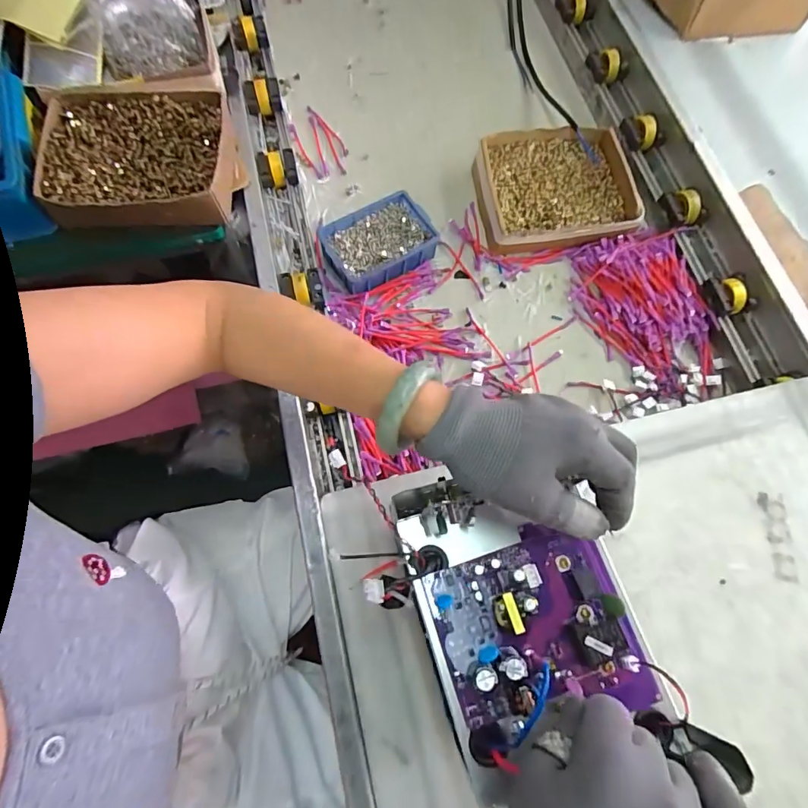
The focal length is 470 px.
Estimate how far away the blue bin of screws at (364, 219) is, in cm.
68.7
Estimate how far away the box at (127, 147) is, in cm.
61.5
